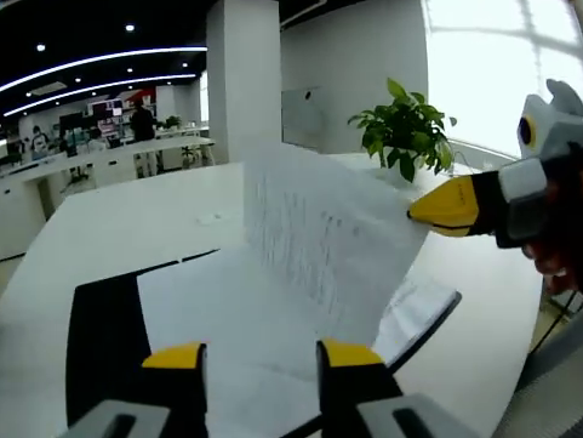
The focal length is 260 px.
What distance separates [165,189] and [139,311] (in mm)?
579

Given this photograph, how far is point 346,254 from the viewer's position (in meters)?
0.215

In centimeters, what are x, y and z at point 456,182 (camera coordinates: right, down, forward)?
(10.4, -2.3, 13.5)

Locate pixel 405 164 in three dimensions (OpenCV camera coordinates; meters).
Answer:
(0.384, -0.182, 0.781)

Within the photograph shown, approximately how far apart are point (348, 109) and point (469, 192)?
3.097 metres

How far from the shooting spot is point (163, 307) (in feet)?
0.895

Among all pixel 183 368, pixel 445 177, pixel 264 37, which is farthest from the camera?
pixel 264 37

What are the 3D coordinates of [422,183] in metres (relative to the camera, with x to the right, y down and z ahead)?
(0.512, -0.138, 0.896)

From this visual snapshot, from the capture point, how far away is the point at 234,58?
7.797 ft

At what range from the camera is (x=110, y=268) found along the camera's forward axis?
1.108 ft

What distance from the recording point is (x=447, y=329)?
250 mm

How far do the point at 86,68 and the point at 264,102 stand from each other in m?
4.651

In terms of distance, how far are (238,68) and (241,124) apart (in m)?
0.663

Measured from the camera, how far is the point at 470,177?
0.127m

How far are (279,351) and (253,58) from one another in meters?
3.026

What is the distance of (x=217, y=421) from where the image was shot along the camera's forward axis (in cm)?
15.2

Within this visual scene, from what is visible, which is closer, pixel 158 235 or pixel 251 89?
pixel 158 235

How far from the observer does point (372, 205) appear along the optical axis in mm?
188

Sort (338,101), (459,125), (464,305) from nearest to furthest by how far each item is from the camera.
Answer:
1. (464,305)
2. (459,125)
3. (338,101)

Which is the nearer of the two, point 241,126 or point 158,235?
point 158,235

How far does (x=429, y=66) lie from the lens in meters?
1.922

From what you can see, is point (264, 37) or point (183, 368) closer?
point (183, 368)

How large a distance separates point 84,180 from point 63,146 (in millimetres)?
1179
